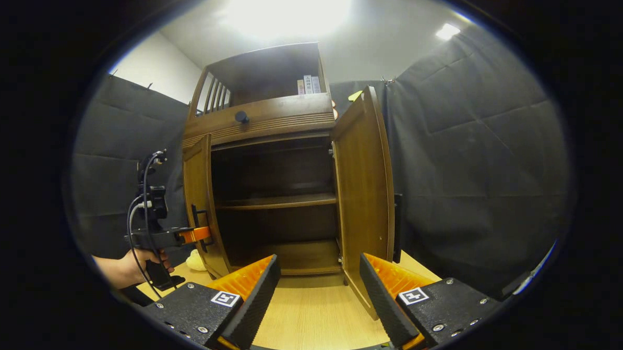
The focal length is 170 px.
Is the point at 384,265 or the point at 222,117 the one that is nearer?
the point at 384,265

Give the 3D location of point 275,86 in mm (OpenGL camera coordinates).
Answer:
(-222, 609, -873)

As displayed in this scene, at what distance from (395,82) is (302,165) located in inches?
38.07

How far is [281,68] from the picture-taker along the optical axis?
746mm

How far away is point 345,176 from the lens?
42.0 centimetres

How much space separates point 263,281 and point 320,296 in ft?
1.719

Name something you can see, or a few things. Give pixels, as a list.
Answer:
- pale wood floor [318,319]

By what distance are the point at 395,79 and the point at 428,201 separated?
983 mm

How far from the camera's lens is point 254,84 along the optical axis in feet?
2.841

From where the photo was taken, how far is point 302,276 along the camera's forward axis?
0.584 meters

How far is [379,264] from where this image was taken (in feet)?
0.362

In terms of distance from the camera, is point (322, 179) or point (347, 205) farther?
point (322, 179)

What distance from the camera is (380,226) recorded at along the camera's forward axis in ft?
0.759

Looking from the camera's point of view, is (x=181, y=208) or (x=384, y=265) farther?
(x=181, y=208)

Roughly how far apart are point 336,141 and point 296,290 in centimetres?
61.4

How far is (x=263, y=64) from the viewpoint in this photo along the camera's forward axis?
2.259 ft

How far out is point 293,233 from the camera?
0.938m

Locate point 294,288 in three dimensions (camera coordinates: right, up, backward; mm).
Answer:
(-72, -492, -504)
